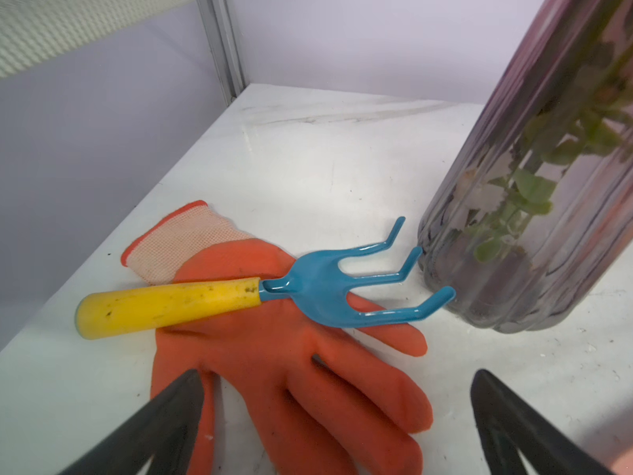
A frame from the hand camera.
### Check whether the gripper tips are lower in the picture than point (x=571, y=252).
Yes.

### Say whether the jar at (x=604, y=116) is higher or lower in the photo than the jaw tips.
In the photo, the jar at (x=604, y=116) appears higher than the jaw tips.

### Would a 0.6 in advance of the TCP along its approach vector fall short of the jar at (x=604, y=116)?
Yes.

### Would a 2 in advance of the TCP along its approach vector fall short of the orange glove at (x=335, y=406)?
No.

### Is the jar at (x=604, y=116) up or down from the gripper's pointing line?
You'd move up.

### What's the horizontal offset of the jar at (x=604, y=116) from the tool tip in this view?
Around 8.7 cm to the right.

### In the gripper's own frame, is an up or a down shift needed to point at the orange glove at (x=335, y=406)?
Move down.

